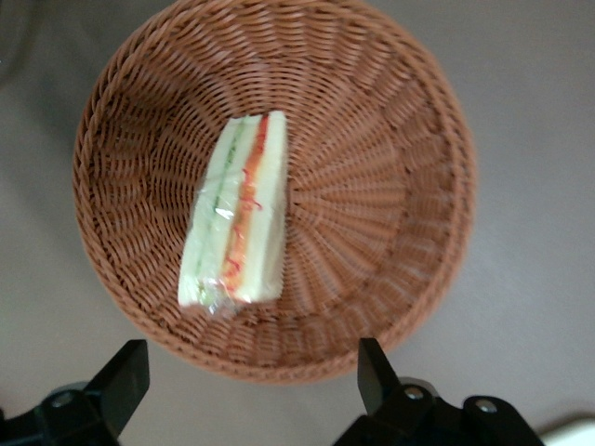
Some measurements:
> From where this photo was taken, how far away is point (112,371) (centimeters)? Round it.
12 cm
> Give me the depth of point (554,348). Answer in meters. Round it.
0.33 m
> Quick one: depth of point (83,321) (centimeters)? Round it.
35 cm
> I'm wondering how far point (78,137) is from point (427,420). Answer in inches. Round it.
11 in
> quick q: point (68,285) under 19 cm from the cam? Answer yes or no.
no
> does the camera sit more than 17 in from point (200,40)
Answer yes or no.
no
